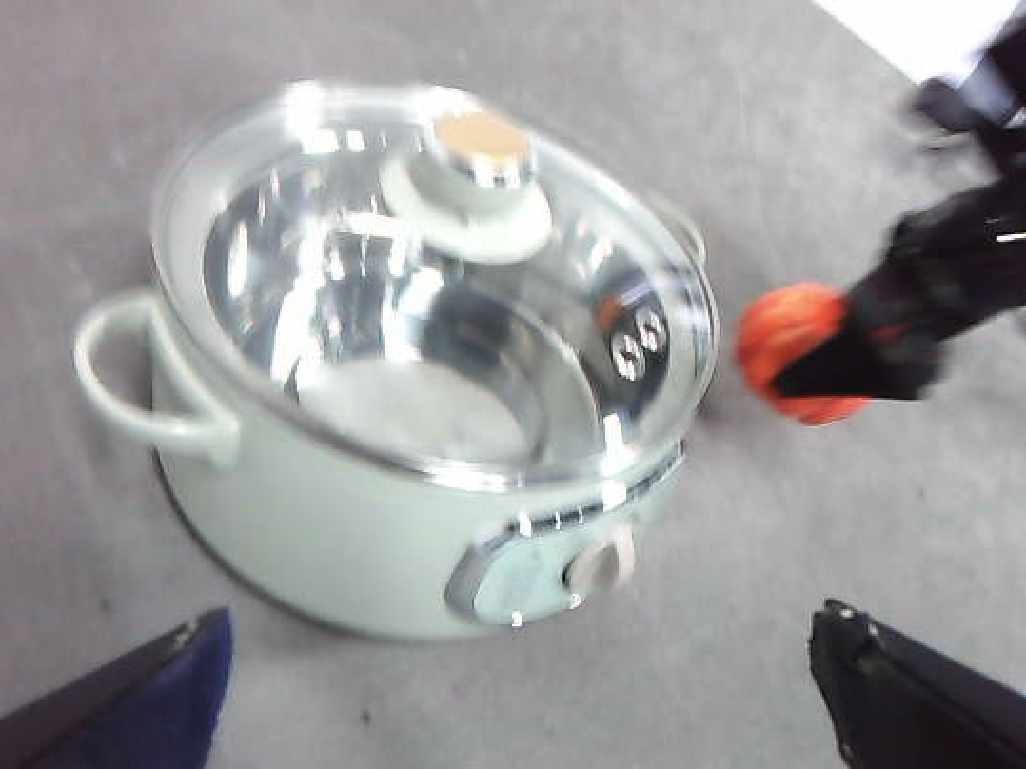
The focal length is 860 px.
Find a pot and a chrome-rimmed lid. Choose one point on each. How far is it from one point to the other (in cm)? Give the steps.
Pot: pixel (429, 341), depth: about 49.9 cm
Chrome-rimmed lid: pixel (484, 372), depth: about 50.2 cm
Gap across the image: about 3.6 cm
Depth gap = 50.2 - 49.9 = 0.3 cm
Total distance = sqrt(gap across the image^2 + depth gap^2) = sqrt(3.6^2 + 0.3^2) = 3.6 cm
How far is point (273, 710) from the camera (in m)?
0.374
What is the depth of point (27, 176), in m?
0.529
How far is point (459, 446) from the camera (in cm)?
47.8
